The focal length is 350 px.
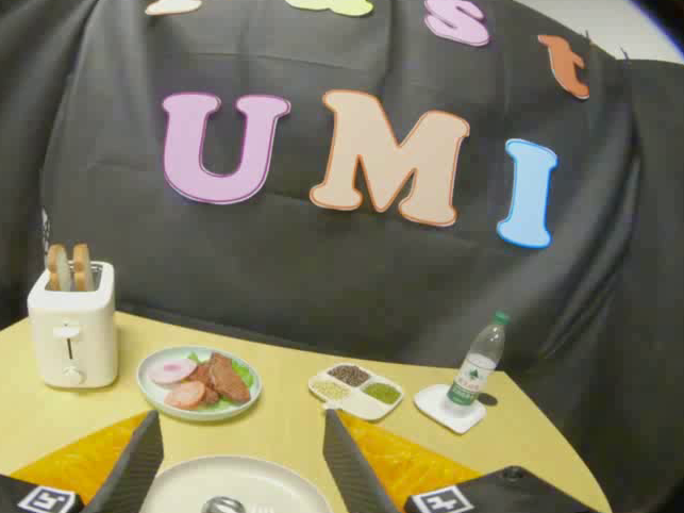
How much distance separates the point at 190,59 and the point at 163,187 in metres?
0.403

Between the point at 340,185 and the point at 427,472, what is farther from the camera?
the point at 340,185

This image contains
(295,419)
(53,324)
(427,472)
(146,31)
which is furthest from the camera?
(146,31)

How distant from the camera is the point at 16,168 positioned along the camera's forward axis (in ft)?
1.934

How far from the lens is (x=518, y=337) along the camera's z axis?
34.97 inches

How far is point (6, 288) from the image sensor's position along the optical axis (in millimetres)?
634

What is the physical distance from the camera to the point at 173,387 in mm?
463

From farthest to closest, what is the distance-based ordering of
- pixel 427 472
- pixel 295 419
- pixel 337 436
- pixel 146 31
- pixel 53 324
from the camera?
pixel 146 31 → pixel 295 419 → pixel 53 324 → pixel 337 436 → pixel 427 472

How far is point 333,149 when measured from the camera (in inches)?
30.30

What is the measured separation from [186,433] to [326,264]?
53.4 cm

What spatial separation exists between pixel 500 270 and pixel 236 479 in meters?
0.796

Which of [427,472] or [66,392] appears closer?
[427,472]

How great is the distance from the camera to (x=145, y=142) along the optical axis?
72.6 cm

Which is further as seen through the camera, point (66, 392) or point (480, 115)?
point (480, 115)

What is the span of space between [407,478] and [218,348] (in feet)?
2.150

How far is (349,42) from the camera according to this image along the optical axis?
71.5cm

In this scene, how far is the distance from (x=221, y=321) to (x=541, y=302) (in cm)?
88.6

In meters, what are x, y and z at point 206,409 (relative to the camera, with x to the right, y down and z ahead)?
(-0.190, 0.262, 0.443)

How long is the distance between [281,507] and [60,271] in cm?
48.3

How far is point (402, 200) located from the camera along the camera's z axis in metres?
0.803

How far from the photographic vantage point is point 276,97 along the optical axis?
0.734m

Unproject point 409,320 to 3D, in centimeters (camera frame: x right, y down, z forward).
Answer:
(17.5, 18.1, 86.2)

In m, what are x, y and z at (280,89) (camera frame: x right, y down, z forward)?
(-0.120, -0.453, 0.731)
